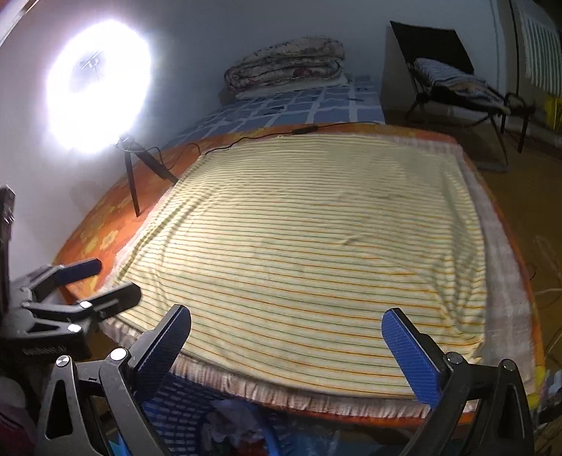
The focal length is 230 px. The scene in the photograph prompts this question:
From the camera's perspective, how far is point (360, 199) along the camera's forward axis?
1.051 ft

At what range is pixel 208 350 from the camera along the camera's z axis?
20.7cm

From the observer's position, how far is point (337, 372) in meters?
0.170

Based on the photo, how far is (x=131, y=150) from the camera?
16.39 inches

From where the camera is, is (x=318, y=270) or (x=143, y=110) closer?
(x=318, y=270)

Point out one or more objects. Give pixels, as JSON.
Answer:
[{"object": "ring light", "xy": [98, 87]}]

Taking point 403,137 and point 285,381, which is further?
point 403,137

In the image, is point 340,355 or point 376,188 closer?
point 340,355

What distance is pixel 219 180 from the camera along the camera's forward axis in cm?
44.6

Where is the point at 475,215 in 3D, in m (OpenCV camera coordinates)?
(0.284, -0.023, 0.251)

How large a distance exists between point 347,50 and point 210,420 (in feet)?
6.437

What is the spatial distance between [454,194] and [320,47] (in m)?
1.119

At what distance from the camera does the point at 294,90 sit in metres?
1.176

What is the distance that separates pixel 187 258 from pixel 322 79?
1254 mm

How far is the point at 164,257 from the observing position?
1.057 feet

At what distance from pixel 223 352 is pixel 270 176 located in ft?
0.992

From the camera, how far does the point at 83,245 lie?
47.4 centimetres

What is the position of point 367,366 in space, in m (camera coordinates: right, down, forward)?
(0.076, 0.120, 0.167)
